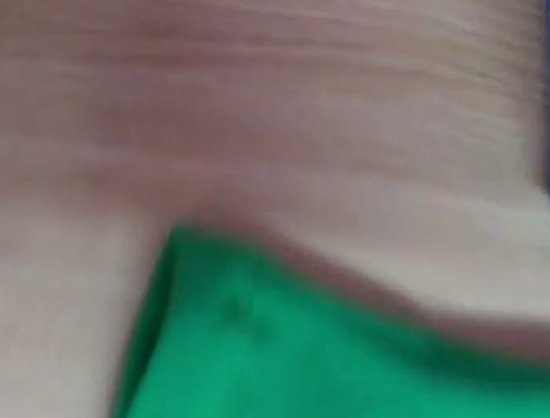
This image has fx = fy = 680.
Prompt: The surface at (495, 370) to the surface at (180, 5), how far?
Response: 10.7 cm.

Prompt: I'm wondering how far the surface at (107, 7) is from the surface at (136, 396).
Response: 8.1 cm.

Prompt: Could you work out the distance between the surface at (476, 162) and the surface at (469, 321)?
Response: 3.5 cm.

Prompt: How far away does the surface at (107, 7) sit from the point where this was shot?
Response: 13.3 cm.

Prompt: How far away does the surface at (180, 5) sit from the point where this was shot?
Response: 13.5 cm.

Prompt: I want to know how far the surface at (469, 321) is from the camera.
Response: 14.9 cm.

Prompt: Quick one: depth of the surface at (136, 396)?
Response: 13.6 cm.

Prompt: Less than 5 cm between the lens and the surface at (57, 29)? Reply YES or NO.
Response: NO.

